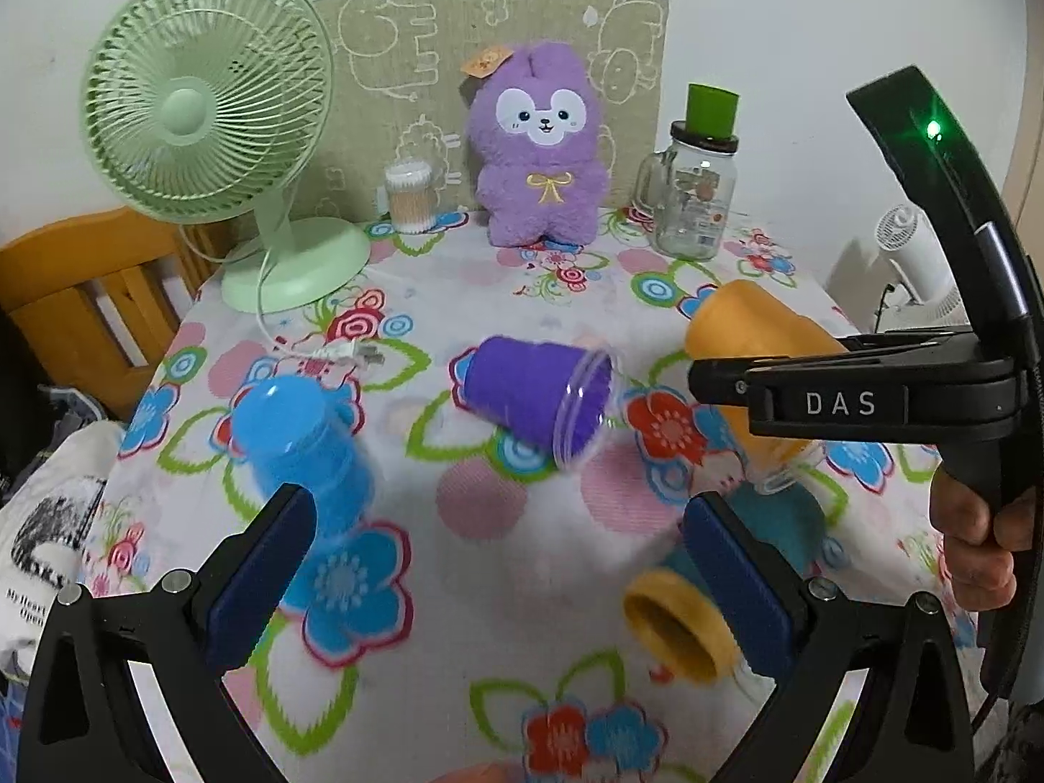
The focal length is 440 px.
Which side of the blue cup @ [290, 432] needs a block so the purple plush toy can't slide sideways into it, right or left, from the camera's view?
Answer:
right
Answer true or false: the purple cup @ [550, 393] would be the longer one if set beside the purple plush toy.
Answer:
false
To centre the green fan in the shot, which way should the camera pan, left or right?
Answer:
left
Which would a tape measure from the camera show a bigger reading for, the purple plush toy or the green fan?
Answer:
the purple plush toy
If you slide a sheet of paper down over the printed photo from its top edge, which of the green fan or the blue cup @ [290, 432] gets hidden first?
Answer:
the green fan
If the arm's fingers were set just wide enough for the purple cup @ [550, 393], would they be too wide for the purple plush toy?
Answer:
no
